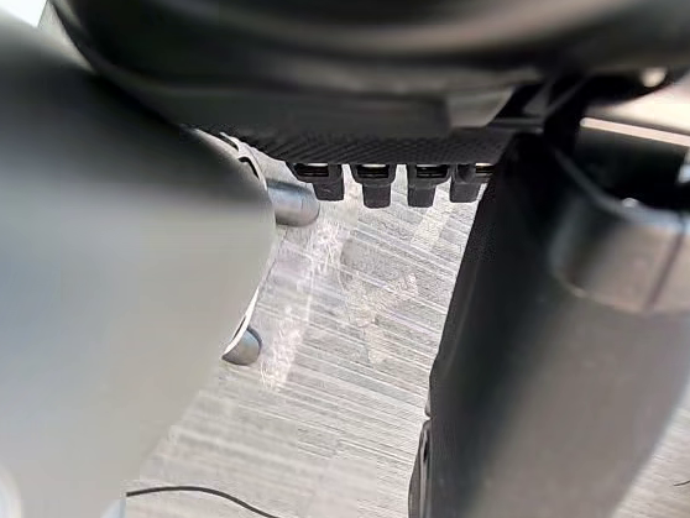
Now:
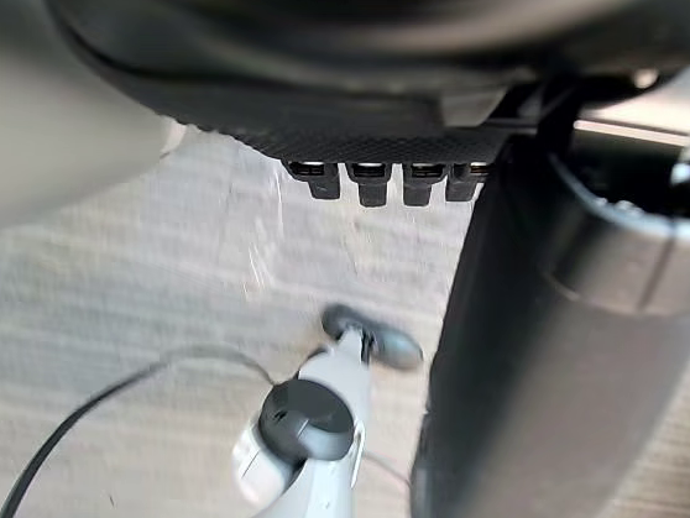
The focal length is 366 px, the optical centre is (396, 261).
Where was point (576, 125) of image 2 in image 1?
on the gripper
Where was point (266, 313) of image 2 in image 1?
[282, 393]
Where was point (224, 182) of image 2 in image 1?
[268, 270]
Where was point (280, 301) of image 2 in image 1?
[297, 383]
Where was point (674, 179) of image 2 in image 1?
on the gripper
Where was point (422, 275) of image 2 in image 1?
hidden
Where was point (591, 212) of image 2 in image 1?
on the gripper
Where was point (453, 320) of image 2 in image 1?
on the gripper
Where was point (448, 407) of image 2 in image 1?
on the gripper
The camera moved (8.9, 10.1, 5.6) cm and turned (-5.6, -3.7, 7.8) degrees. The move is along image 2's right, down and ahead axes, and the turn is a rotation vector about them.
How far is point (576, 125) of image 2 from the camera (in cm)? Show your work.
In image 1: it moves with the camera, so can't triangulate
Depth by eye ~ 4.5 cm
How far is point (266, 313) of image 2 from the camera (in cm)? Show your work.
In image 1: (282, 393)
Lens distortion: small
Without the rotation = (282, 393) rotated by (5.6, 3.7, -7.8) degrees = (326, 364)
Parallax in x = 326 - 266 = 60 px
Pixels from centre = 326 - 396 = -70 px
Depth = (focal length * move right - pixels from centre * move ahead) / parallax = (366 * 8.9 - (-70) * 5.6) / 60 = (3257.4 - (-392)) / 60 = 3649.4 / 60 = 60.8 cm
